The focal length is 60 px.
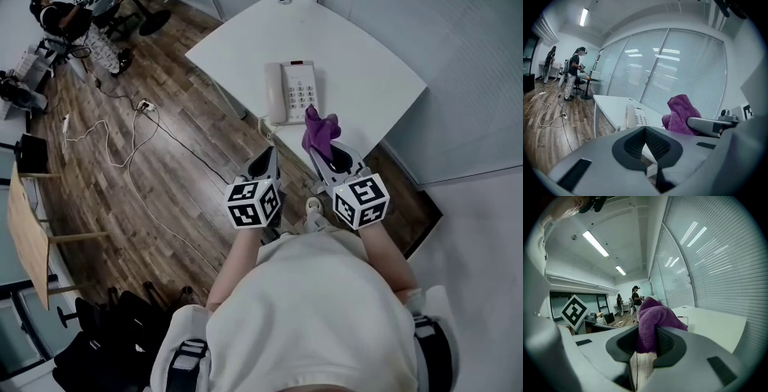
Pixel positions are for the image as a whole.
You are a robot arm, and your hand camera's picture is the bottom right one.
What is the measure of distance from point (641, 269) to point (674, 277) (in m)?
4.23

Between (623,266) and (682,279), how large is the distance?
405.0 centimetres

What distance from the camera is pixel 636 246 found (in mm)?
2329

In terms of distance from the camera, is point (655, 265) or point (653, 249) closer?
point (653, 249)

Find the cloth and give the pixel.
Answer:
[653,315]

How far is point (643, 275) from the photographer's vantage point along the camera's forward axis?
4777 mm

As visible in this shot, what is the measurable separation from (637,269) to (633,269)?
0.41 metres

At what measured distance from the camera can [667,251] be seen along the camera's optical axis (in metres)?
0.98

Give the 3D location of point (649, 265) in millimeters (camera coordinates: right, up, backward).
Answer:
(162, 1703, -3131)

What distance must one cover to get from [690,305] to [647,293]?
4.05m

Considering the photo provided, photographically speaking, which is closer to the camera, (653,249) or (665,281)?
(665,281)

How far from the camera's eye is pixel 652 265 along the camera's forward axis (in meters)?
2.51

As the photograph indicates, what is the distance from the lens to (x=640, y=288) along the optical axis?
474.2cm

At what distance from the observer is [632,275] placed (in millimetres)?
4759

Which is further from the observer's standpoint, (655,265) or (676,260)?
(655,265)

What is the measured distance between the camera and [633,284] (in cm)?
474.3

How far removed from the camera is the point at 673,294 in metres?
1.23

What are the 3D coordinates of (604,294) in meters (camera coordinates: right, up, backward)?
(-3.080, 0.076, -3.653)
